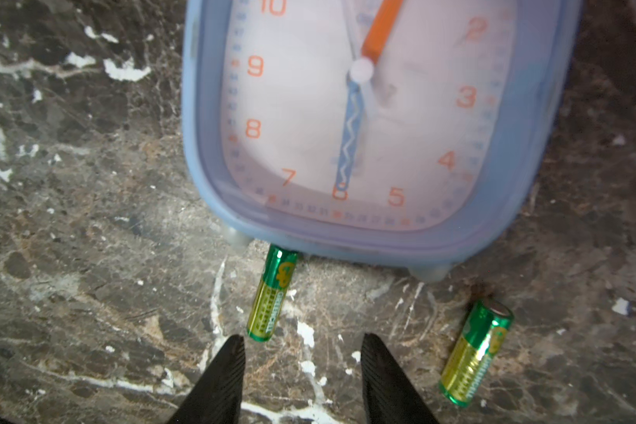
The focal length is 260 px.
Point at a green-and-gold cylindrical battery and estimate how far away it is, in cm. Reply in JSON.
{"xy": [486, 327], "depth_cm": 11.2}
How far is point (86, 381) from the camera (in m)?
0.17
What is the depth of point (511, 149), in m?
0.07
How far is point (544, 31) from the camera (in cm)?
6.0
